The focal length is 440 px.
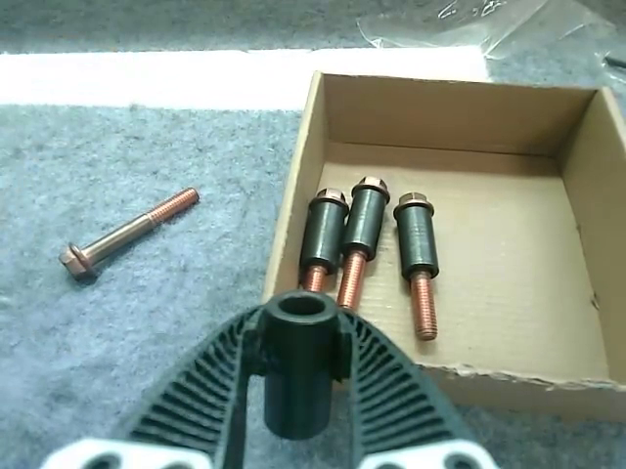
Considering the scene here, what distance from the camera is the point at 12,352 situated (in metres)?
0.201

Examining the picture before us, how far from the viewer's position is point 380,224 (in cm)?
22.6

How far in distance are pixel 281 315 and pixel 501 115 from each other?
19.1 centimetres

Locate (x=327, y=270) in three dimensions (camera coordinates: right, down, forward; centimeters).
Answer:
(0.1, 1.7, 21.2)

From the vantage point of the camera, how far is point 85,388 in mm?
191

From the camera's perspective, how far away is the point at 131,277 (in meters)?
0.223

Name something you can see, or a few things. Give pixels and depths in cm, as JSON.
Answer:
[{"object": "cardboard box", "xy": [450, 117], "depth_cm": 24.9}, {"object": "black sleeve", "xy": [295, 366], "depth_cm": 11.5}]

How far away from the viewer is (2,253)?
0.232m

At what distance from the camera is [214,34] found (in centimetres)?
34.8

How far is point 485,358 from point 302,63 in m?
0.240

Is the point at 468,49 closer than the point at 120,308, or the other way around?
the point at 120,308

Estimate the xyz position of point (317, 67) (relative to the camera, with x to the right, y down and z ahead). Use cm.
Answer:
(-0.5, -12.2, 32.1)

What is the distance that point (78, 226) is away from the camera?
24.2 centimetres

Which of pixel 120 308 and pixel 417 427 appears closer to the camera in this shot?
pixel 417 427

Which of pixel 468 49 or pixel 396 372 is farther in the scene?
pixel 468 49

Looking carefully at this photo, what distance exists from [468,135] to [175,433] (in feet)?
0.753

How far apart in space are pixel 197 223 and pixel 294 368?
0.482 ft

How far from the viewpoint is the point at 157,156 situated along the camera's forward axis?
0.272 meters
